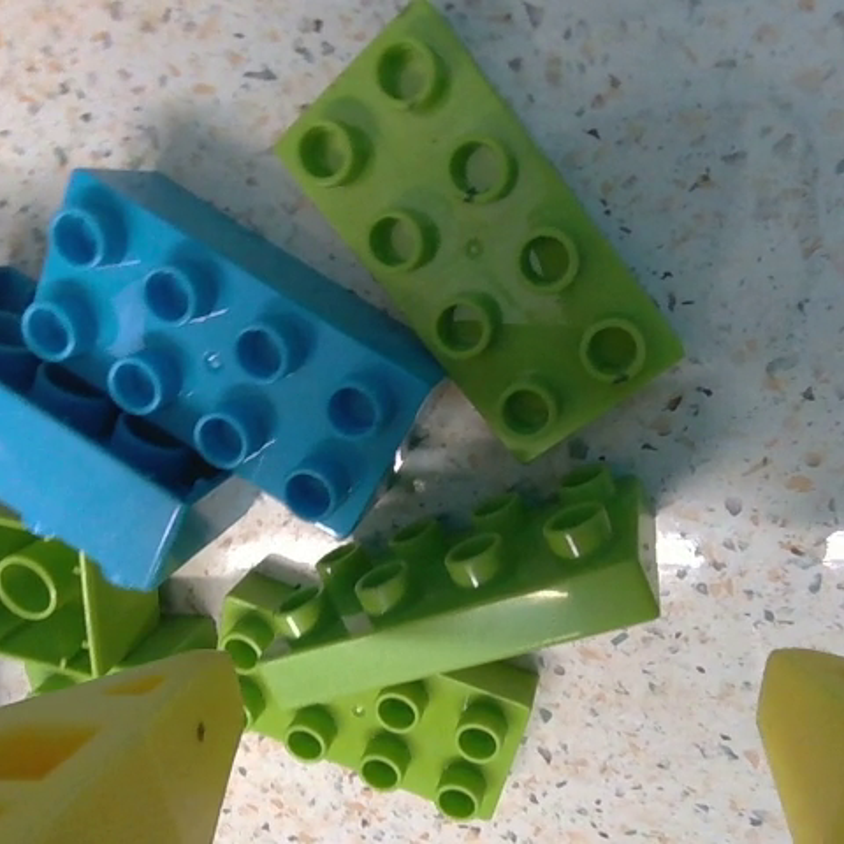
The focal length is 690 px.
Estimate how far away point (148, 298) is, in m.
0.101
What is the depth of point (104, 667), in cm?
13.0
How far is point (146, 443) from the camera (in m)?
0.112
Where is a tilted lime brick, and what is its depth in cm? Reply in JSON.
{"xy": [451, 589], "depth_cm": 10.3}
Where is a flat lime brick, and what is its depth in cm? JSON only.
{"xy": [477, 238], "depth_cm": 10.2}
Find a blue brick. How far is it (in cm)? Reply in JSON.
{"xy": [213, 361], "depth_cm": 10.7}
